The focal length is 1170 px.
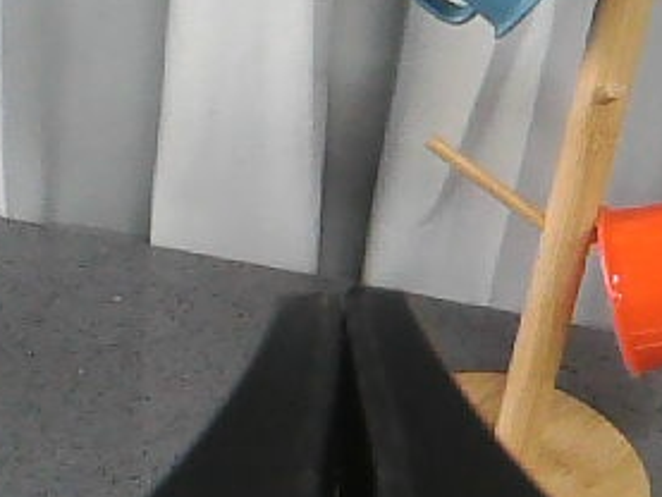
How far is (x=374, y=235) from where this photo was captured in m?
0.718

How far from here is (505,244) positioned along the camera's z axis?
69.5 centimetres

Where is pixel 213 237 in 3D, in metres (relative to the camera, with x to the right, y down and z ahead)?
(-0.072, -0.007, 0.725)

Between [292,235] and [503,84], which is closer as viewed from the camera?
[503,84]

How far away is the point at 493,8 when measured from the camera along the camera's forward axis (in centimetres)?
45.2

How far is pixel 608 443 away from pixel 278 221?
228 mm

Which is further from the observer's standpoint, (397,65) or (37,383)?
(397,65)

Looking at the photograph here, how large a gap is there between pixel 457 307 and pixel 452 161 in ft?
0.693

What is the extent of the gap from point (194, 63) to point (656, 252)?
29.5 cm

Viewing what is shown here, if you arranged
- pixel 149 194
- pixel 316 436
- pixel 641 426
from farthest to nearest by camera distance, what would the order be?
pixel 149 194 > pixel 641 426 > pixel 316 436

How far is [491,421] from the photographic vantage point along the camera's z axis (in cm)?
59.9

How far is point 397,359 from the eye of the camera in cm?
9.8

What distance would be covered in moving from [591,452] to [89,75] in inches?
14.16

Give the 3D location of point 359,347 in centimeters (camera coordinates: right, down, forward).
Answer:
(0.2, 0.8, 10.0)

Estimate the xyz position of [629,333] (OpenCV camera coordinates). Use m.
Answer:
(0.123, 0.034, 0.495)

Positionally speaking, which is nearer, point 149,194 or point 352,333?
point 352,333

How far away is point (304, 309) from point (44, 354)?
1.765ft

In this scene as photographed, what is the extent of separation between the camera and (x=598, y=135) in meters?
0.482

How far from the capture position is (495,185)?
0.518 metres

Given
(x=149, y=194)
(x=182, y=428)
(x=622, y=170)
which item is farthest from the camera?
(x=149, y=194)

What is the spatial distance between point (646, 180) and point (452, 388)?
622 mm

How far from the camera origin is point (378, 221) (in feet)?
2.332

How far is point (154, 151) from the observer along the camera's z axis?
732mm
